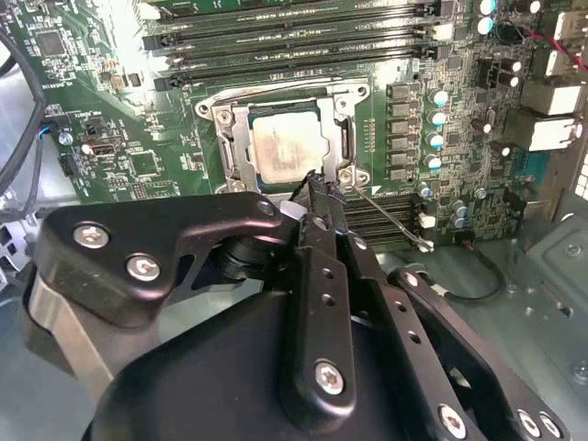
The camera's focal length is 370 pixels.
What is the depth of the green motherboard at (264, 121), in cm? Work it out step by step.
Actual size ~ 27.9 cm
Endpoints: (48, 121), (506, 121)
Size in pixels = 506 - 48 = 458 px
Distance from the camera = focal length * actual size / size in pixels = 370 * 27.9 / 458 = 22.5 cm
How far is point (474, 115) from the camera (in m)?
0.22
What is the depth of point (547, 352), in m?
0.19
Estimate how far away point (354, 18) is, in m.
0.19
